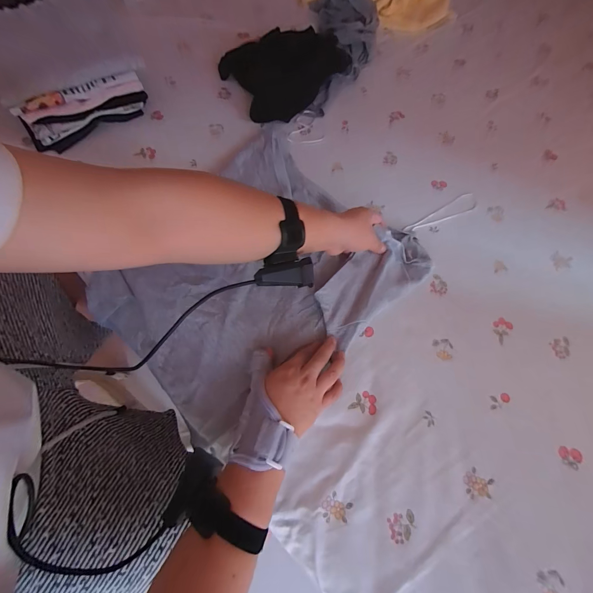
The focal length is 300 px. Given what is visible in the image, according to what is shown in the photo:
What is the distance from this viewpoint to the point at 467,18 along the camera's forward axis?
73.4cm

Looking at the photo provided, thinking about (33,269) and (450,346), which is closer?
(33,269)

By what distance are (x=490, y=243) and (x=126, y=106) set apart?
2.338 feet

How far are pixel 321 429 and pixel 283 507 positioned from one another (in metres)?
0.10

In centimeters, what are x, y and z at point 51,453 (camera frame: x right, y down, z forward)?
(-31.1, 20.0, 38.4)

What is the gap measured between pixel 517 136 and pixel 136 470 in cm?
88.8

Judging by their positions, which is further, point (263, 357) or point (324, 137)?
point (324, 137)

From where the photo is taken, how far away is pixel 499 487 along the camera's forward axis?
36.6cm

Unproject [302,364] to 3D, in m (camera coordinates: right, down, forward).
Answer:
(0.008, 0.089, 0.396)

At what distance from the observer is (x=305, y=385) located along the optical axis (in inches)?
14.80

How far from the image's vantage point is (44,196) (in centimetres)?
22.0

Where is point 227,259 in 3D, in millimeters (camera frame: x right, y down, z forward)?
(-83, -45, 363)

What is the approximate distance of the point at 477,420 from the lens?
39.7 centimetres

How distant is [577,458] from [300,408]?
1.158 feet

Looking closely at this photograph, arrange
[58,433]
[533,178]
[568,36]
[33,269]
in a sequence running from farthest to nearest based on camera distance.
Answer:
1. [568,36]
2. [533,178]
3. [58,433]
4. [33,269]

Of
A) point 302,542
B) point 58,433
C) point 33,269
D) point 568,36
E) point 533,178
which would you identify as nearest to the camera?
point 33,269

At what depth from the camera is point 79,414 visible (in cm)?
44.2

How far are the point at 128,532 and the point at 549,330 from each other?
0.63 meters

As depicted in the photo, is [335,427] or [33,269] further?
[335,427]

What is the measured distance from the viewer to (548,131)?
2.008 ft

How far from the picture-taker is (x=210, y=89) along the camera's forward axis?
653 mm

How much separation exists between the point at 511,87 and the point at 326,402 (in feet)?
2.57

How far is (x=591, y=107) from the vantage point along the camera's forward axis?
25.54 inches
